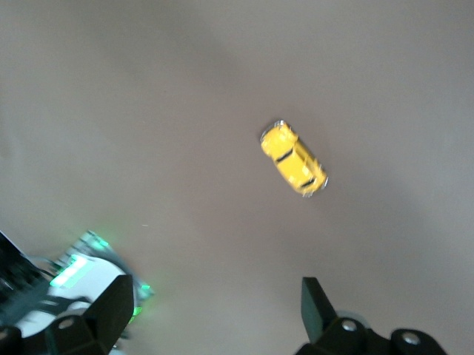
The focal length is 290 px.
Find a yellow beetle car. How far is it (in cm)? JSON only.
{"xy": [295, 162], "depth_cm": 37.8}
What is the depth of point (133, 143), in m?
0.483
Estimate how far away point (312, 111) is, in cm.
37.7
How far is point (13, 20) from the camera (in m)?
0.462
